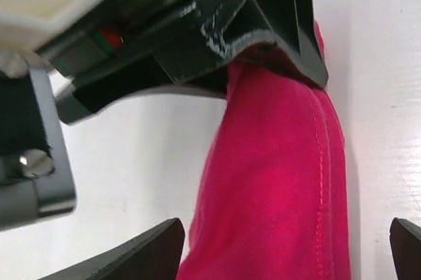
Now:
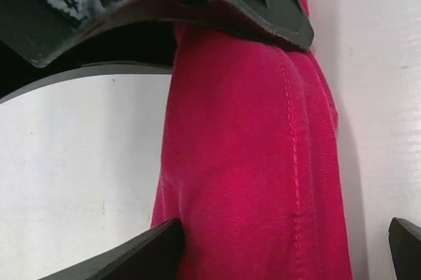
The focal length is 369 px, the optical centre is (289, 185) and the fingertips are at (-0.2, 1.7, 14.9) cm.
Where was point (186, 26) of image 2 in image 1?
[243, 64]
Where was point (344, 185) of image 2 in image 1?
[348, 194]
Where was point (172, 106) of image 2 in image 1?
[223, 121]
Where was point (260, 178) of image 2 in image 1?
[293, 179]
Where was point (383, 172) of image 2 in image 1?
[372, 187]
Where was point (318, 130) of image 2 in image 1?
[334, 148]
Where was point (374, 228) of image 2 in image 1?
[366, 231]
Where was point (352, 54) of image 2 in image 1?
[355, 94]
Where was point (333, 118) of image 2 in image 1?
[342, 141]
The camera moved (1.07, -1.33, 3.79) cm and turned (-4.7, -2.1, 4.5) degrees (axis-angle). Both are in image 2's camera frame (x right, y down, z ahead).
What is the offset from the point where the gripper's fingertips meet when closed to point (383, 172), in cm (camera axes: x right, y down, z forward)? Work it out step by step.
In image 1: (372, 187)
Lens distortion: small
Without the rotation = (372, 187) rotated by (4.7, 2.1, -4.5) degrees = (385, 149)
Disparity in y = 149 − 172 = -23 px
Pixels from centre = 149 − 185 = -36 px
Depth = (focal length × move down − pixels from centre × move ahead) / disparity = (369 × (-1.33) − (-36) × 3.79) / (-23) = (-490.77 − (-136.44)) / (-23) = -354.33 / (-23) = 15.4 cm
Right of the camera = (x − centre x) × depth / focal length = (383 − 289) × 15.4 / 369 = 3.9 cm
Down from the camera = (y − centre y) × depth / focal length = (172 − 185) × 15.4 / 369 = -0.5 cm
Offset = (right, down, depth) − fingertips = (3.9, -0.5, 15.4) − (-0.2, 1.7, 14.9) = (4.1, -2.2, 0.5) cm
Is that point where the fingertips would close? no
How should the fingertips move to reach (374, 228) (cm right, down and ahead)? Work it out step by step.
In image 1: (366, 231)
Lens distortion: small
Without the rotation = (366, 231) rotated by (4.7, 2.1, -4.5) degrees = (382, 194)
Disparity in y = 194 − 228 = -34 px
Pixels from centre = 194 − 185 = 9 px
Depth = (focal length × move down − pixels from centre × move ahead) / disparity = (369 × (-1.33) − 9 × 3.79) / (-34) = (-490.77 − 34.11) / (-34) = -524.88 / (-34) = 15.4 cm
Right of the camera = (x − centre x) × depth / focal length = (374 − 289) × 15.4 / 369 = 3.5 cm
Down from the camera = (y − centre y) × depth / focal length = (228 − 185) × 15.4 / 369 = 1.8 cm
Offset = (right, down, depth) − fingertips = (3.5, 1.8, 15.4) − (-0.2, 1.7, 14.9) = (3.7, 0.1, 0.5) cm
Is that point where the fingertips would close? maybe
